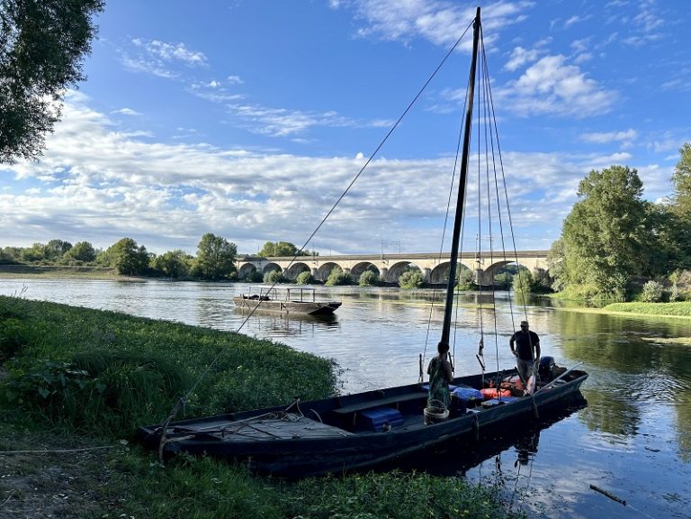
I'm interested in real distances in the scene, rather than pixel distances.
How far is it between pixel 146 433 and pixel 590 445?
9582 millimetres

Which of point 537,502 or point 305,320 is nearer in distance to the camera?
point 537,502

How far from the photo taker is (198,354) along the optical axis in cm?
1461

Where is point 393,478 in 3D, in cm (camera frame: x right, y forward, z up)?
(83, 830, -374)

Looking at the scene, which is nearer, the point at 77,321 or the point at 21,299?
the point at 77,321

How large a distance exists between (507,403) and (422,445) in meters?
3.05

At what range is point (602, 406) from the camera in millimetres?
14266

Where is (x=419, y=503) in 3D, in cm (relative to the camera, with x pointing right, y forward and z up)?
(99, 646, -325)

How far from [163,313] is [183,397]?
31162 mm

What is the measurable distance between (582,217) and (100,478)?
188 ft

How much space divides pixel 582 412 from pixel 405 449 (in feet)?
23.7

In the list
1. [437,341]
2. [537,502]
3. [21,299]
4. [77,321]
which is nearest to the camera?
[537,502]

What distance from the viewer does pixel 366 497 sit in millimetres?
6625

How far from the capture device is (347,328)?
32.3 m

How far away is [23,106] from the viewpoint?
1608 cm

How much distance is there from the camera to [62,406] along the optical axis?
7.54 m

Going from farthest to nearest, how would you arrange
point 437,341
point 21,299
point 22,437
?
point 437,341, point 21,299, point 22,437

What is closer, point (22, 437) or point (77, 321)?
point (22, 437)

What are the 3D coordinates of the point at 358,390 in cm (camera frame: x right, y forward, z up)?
(41, 1515, -410)

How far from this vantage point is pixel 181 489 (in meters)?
6.00

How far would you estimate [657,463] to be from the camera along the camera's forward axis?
33.1 feet

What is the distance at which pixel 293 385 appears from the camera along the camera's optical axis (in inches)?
524

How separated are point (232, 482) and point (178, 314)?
33191 millimetres
